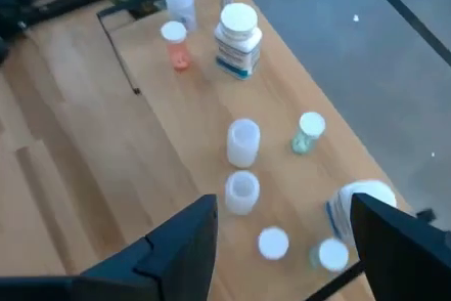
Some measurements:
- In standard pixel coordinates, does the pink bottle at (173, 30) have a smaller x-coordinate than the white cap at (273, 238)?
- yes
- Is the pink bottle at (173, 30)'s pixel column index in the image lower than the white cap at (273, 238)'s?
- yes
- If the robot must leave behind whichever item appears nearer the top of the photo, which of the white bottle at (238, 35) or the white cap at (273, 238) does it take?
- the white cap
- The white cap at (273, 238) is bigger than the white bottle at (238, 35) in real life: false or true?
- false
